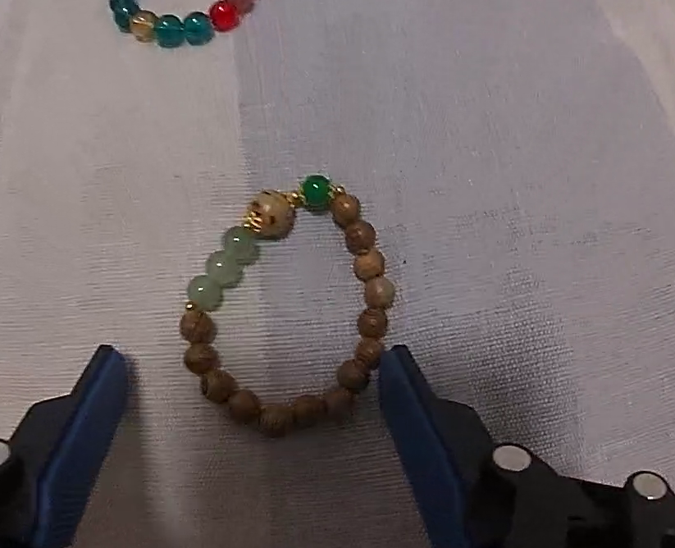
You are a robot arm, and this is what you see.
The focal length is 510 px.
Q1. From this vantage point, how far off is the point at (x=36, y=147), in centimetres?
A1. 13.7 centimetres

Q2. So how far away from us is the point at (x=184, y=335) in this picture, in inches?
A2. 4.7 inches

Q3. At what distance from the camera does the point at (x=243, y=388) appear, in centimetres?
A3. 11.8 centimetres

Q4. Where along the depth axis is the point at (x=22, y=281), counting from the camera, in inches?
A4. 4.9 inches

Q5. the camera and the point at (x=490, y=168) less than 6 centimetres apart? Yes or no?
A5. no

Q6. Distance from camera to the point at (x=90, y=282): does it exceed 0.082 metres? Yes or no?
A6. yes

